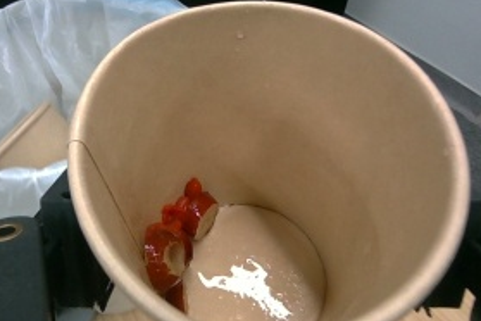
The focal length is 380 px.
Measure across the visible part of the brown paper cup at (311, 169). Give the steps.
True span ≈ 7.1 cm
Endpoints: (69, 169), (466, 169)
Span in pixels = 466 - 69 = 397 px
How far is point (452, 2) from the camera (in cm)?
133.2
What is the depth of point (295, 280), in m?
0.129
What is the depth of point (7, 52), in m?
0.316
